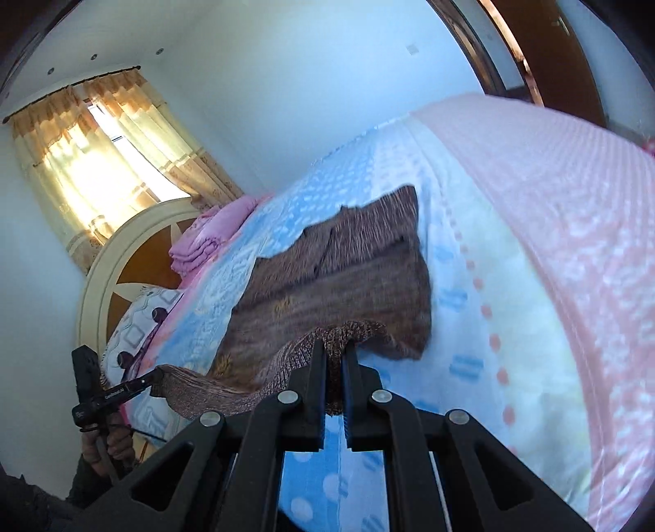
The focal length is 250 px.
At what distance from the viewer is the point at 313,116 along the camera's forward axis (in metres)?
1.993

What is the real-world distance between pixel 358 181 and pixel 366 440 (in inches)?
27.43

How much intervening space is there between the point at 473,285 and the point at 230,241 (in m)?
1.162

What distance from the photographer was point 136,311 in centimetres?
84.7

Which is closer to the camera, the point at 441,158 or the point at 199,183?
the point at 441,158

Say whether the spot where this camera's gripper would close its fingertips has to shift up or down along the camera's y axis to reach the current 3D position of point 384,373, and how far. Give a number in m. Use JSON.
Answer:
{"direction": "down", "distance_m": 0.052}

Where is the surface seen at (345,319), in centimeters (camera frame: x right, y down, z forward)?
(1.9, 4.7, 30.8)

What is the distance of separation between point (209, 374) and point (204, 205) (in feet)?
5.407

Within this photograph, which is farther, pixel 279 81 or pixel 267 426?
pixel 279 81

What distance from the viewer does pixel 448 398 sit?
0.570ft

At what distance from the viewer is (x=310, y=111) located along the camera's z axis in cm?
195.8

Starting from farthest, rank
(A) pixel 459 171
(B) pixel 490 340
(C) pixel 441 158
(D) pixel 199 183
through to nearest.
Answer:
1. (D) pixel 199 183
2. (C) pixel 441 158
3. (A) pixel 459 171
4. (B) pixel 490 340

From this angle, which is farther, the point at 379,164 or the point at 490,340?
the point at 379,164

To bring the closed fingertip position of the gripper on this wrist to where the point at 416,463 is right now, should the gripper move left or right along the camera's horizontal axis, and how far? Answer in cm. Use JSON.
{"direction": "right", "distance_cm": 1.9}

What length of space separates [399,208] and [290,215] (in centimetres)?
51.1

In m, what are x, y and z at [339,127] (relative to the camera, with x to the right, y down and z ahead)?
(0.088, -1.440, 2.032)

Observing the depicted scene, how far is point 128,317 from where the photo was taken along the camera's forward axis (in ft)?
2.698

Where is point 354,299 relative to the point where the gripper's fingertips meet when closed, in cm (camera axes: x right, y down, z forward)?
(3.0, -1.3, 19.6)

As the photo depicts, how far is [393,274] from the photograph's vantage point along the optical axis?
311 millimetres

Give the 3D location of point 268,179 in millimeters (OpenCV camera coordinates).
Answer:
(-672, -1105, 2504)

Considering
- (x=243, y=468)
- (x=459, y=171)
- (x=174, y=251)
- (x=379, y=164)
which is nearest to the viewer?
(x=243, y=468)

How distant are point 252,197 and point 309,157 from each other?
0.997m

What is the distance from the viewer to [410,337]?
23.1 cm

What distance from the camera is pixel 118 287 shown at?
1014 millimetres

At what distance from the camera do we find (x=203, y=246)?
4.133 feet

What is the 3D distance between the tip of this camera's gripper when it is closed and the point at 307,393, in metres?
0.049

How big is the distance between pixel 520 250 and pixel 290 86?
245.2cm
